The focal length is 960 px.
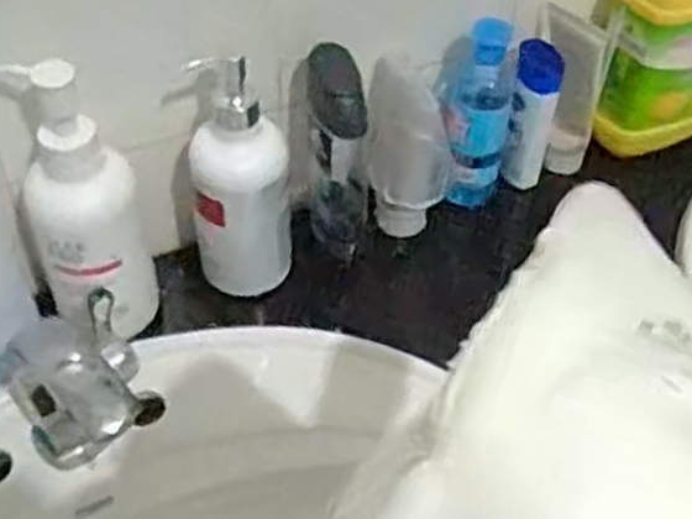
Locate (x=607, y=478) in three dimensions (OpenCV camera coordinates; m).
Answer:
(0.055, 0.046, 0.202)

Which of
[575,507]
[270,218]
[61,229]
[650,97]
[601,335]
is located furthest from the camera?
[650,97]

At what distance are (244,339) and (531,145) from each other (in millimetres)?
276

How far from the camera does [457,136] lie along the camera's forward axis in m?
0.74

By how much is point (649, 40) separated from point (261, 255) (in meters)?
0.34

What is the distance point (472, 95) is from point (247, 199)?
19.4cm

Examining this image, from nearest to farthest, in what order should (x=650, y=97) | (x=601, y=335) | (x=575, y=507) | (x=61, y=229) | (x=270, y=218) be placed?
(x=575, y=507), (x=601, y=335), (x=61, y=229), (x=270, y=218), (x=650, y=97)

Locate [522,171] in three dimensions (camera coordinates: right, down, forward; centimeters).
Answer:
(14.5, -7.3, 79.2)

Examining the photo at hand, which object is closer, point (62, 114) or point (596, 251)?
point (596, 251)

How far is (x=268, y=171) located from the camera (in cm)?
65.5

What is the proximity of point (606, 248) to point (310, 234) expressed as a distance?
0.50m

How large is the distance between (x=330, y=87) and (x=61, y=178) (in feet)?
0.61

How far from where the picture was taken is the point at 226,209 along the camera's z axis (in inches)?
25.99

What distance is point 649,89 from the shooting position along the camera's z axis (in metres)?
0.76

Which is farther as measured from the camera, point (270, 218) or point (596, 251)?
point (270, 218)

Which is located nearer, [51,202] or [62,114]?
[62,114]

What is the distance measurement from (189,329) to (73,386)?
20.3cm

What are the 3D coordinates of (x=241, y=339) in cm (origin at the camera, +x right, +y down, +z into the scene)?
(-7.9, 6.0, 73.0)

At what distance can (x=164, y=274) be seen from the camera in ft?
2.31

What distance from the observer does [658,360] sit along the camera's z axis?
23.0 cm

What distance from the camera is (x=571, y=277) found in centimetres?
23.0

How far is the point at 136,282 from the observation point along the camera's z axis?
2.211 ft

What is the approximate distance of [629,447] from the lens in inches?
8.06
